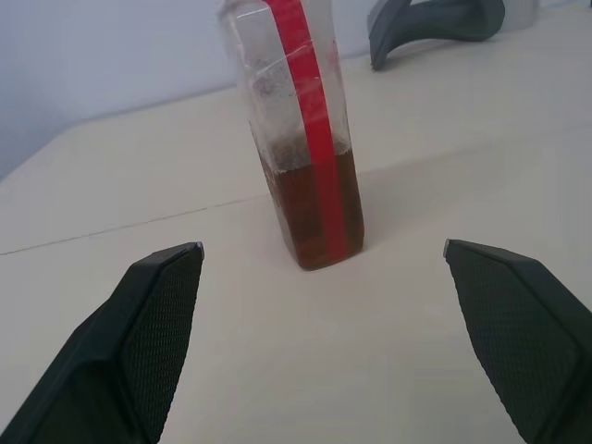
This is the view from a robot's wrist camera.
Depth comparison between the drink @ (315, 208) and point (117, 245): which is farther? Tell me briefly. point (117, 245)
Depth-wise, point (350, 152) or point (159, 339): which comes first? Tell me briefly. The closer one is point (159, 339).
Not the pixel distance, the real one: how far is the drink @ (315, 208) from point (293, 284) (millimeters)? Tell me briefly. It comes to 46 mm.
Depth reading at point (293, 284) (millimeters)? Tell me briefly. The camera is 210 mm from point (293, 284).
